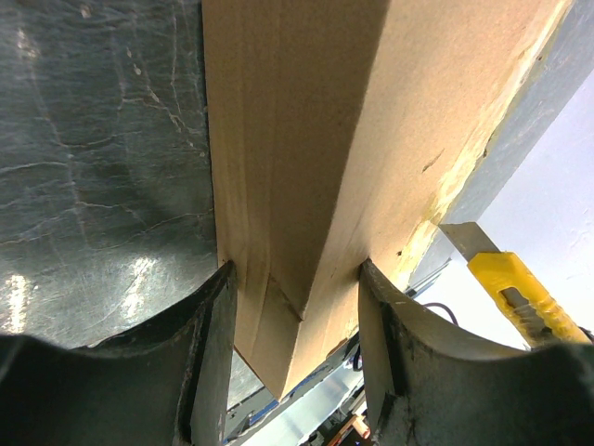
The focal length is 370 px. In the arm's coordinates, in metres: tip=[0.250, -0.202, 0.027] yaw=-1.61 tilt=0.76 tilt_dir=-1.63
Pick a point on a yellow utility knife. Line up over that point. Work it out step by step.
Yellow utility knife: at (522, 299)
Spot straight below the gripper: (297, 271)
Gap right in the image ≈ 0.062 m
Gap up in the image ≈ -0.010 m
Image right, in the arm's axes = (cos(yaw), sin(yaw)) = (cos(-1.61), sin(-1.61)) = (-0.039, -0.999)
Image up, in the arm's axes = (-sin(yaw), cos(yaw)) = (0.999, -0.039)
Move = gap right × image right + gap up × image up = 0.062 × (-0.039, -0.999) + (-0.010) × (0.999, -0.039) = (-0.012, -0.062) m
New position = tip + move = (0.250, -0.202) + (-0.012, -0.062) = (0.238, -0.264) m
Length of the move = √((-0.012)² + (-0.062)²) = 0.063 m
Lined up before moving (within 0.02 m)? 0.063 ≥ 0.02, so no
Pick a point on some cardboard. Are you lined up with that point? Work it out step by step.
Cardboard: at (355, 111)
Spot straight below the gripper: (297, 271)
Gap right in the image ≈ -0.008 m (as if seen from straight overhead; perspective puts the point's pixel right of the landing spot)
Gap up in the image ≈ 0.091 m
Image right, in the arm's axes = (cos(yaw), sin(yaw)) = (cos(-1.61), sin(-1.61)) = (-0.039, -0.999)
Image up, in the arm's axes = (-sin(yaw), cos(yaw)) = (0.999, -0.039)
Move = gap right × image right + gap up × image up = -0.008 × (-0.039, -0.999) + 0.091 × (0.999, -0.039) = (0.091, 0.004) m
New position = tip + move = (0.250, -0.202) + (0.091, 0.004) = (0.341, -0.198) m
Length of the move = √(0.091² + 0.004²) = 0.091 m
Lined up (within 0.02 m)? 0.091 ≥ 0.02, so no
